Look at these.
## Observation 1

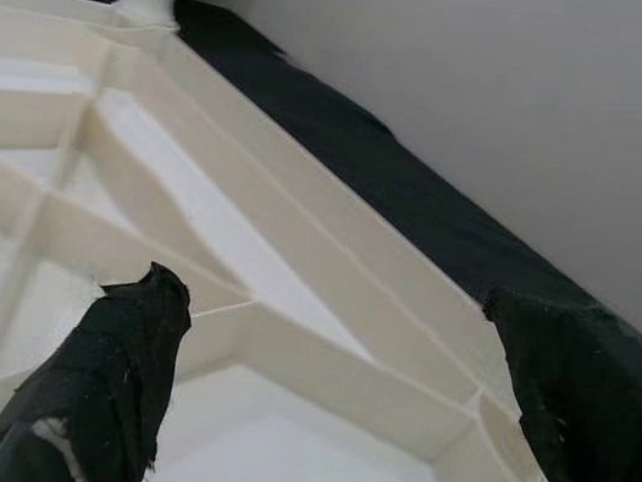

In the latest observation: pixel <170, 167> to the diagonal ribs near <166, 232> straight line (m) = 0.067
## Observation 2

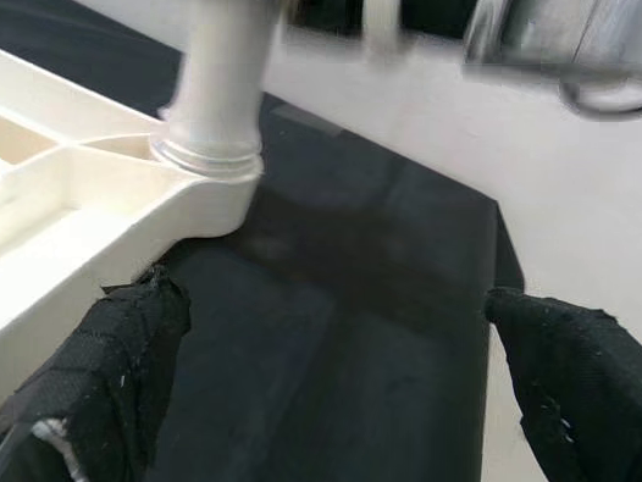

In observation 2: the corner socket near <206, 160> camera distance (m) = 0.256
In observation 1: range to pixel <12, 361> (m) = 0.165
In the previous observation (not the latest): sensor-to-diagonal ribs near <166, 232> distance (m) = 0.256
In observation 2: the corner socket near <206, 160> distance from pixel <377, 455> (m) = 0.162
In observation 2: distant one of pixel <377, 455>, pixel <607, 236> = pixel <607, 236>
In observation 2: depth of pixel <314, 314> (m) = 0.264
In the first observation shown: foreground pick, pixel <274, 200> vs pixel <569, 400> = pixel <569, 400>
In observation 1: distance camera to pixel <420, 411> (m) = 0.211
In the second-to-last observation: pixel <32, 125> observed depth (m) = 0.257
